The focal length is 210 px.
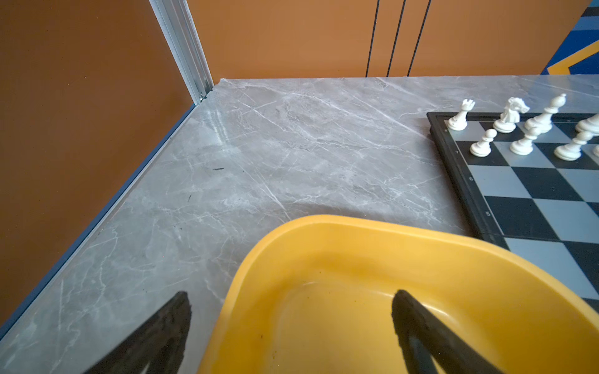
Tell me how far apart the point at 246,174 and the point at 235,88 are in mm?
222

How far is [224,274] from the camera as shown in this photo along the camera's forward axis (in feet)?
0.58

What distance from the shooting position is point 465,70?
365 millimetres

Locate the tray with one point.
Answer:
(323, 252)

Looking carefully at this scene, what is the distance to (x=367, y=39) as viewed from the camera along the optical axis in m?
0.36

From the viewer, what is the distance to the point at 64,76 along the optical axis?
238 mm

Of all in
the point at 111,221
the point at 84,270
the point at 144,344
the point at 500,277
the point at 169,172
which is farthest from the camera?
the point at 169,172

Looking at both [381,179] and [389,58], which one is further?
[389,58]

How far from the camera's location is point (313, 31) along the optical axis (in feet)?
1.20

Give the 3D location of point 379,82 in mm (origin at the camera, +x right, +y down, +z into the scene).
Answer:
(153, -164, 365)

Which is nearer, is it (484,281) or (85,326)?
(484,281)

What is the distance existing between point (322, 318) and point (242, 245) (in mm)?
89

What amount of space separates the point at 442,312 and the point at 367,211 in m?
0.09

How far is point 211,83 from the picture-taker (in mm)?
456

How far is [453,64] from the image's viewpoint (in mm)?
362

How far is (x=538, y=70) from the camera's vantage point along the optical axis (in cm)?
34.7

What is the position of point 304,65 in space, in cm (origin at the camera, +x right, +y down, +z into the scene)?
(2.4, -21.3, 40.5)

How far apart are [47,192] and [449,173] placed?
426 mm
